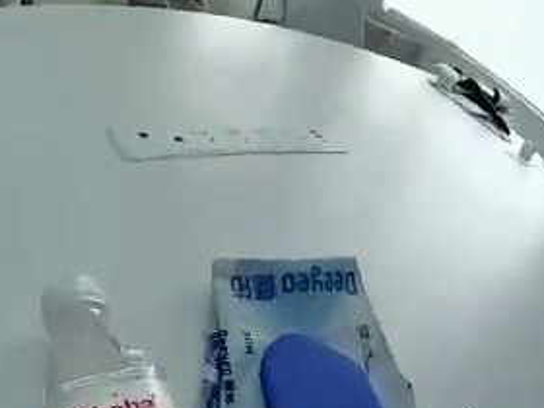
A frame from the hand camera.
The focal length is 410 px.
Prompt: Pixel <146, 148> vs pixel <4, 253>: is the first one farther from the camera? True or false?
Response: True.

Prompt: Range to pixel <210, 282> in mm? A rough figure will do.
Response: 256

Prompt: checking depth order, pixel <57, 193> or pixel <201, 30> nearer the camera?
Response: pixel <57, 193>

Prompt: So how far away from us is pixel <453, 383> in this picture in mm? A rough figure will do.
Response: 276

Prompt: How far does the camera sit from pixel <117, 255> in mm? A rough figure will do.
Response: 244

